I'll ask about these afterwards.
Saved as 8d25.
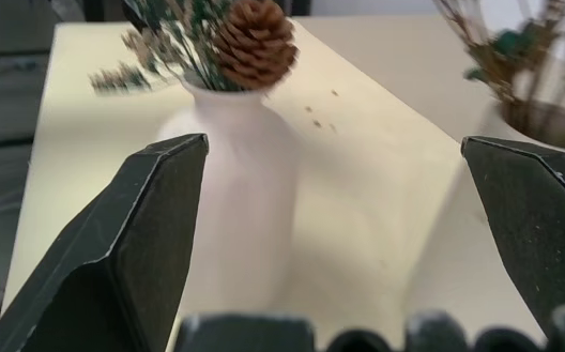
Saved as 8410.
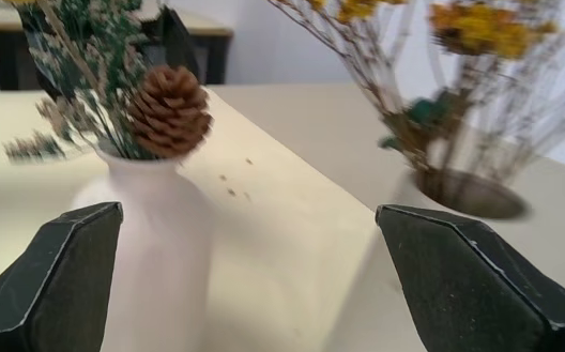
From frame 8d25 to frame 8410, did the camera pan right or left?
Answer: Right
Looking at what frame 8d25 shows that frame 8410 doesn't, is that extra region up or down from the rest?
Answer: Down
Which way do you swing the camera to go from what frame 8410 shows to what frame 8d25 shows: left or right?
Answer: Left
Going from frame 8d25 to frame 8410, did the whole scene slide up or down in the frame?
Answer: Down
